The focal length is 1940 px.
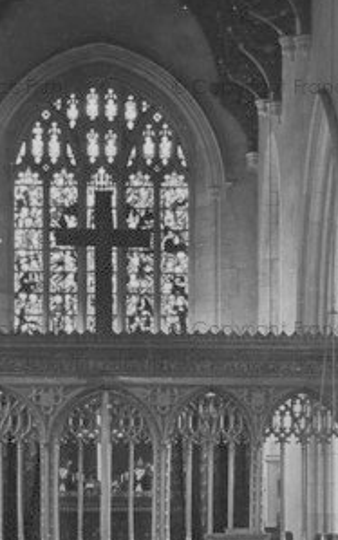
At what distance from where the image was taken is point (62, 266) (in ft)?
92.8

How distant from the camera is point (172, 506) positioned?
20811 millimetres

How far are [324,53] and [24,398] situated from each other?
6.06m

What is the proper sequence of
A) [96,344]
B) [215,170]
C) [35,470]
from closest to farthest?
[96,344] < [35,470] < [215,170]

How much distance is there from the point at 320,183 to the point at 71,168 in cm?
694

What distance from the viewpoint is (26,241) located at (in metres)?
28.3

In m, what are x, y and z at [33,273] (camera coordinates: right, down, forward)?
(-1.97, 0.05, 28.22)

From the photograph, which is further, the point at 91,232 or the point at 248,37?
the point at 248,37

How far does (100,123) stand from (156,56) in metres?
1.32

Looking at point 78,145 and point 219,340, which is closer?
point 219,340

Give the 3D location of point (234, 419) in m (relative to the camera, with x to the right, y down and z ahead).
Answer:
(0.59, 1.37, 17.70)

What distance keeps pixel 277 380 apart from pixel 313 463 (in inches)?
129

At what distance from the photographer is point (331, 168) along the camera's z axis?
2173 centimetres

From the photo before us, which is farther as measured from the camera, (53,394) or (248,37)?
(248,37)

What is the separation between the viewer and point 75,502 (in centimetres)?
2045

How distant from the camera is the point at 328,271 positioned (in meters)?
22.8

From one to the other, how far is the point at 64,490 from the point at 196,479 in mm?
1476

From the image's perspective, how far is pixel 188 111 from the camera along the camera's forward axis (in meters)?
27.9

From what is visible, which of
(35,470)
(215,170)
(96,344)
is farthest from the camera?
(215,170)

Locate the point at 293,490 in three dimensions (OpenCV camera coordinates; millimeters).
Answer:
(1554, 2746, 24176)

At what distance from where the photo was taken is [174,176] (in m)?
28.4

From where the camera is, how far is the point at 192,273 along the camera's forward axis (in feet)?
92.4

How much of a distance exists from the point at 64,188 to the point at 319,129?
733 cm
